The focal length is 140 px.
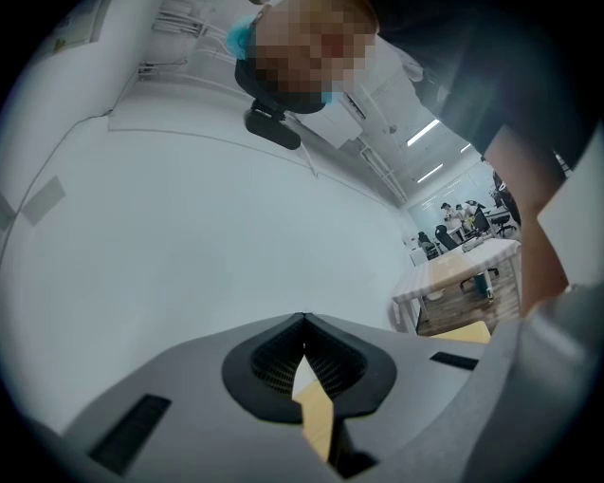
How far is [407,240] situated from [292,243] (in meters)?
3.30

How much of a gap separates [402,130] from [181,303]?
438.3 centimetres

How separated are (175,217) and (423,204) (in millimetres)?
7596

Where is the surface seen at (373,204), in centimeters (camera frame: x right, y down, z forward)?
(132.8, -69.6, 247.1)

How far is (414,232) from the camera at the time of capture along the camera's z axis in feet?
16.59

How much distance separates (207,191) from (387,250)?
6.528ft

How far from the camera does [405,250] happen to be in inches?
102.24

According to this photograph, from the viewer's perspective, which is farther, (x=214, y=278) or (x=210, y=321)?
(x=214, y=278)

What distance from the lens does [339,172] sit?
2102mm

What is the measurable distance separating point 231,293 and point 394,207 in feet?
18.29

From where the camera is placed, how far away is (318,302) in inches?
26.20

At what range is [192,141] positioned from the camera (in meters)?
0.64

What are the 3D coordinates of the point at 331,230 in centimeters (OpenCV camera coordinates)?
(22.2, -8.6, 106.6)

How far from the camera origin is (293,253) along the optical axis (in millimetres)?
721

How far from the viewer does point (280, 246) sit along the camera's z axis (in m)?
0.69

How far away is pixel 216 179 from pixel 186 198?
0.663 feet

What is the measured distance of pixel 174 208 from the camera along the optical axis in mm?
452

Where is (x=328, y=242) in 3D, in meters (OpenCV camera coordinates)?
(0.181, 0.006, 0.962)

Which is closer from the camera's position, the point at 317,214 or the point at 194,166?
the point at 194,166

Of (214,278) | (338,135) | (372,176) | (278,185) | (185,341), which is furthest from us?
(372,176)

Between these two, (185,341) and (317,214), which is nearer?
(185,341)

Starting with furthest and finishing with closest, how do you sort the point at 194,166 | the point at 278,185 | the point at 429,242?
the point at 429,242, the point at 278,185, the point at 194,166

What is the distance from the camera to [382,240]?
1.80 meters
